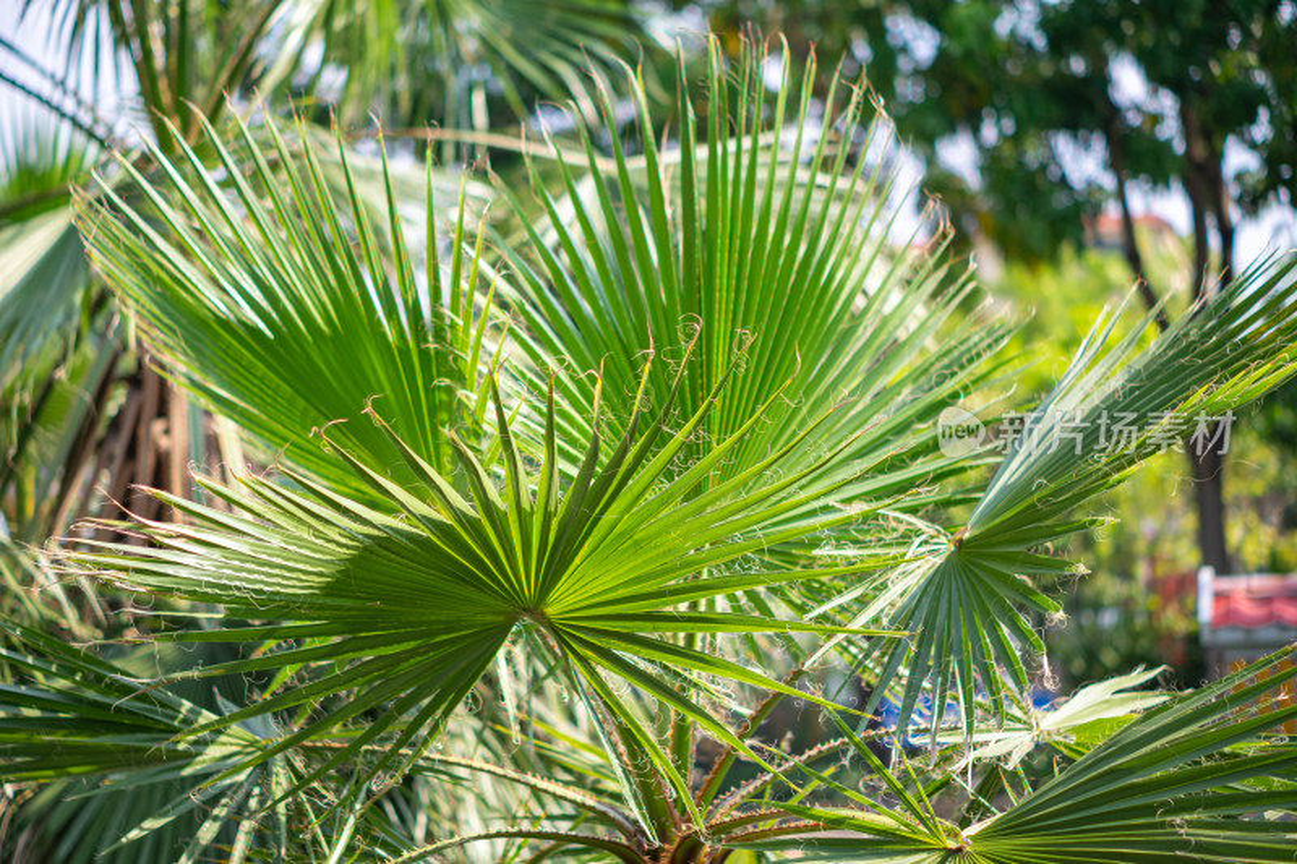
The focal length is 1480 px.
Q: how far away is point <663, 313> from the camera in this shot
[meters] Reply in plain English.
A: 2.30 metres.
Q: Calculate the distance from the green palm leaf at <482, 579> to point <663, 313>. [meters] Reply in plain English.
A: Approximately 0.65 metres.
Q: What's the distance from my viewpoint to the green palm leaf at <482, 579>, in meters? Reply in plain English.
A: 1.81 metres or so.
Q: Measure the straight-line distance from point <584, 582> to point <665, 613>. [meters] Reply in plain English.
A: I get 0.11 metres.
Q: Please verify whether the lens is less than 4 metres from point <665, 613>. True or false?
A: true
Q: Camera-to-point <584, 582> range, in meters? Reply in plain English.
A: About 1.81 metres from the camera.
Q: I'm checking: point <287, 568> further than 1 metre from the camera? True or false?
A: true
